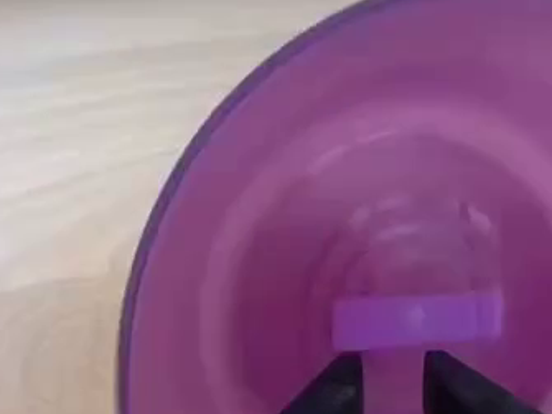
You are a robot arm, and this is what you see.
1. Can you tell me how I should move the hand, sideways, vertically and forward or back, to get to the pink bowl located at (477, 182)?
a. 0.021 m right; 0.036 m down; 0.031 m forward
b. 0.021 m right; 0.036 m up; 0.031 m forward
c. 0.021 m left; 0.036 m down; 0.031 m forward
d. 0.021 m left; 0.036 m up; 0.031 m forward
b. 0.021 m right; 0.036 m up; 0.031 m forward
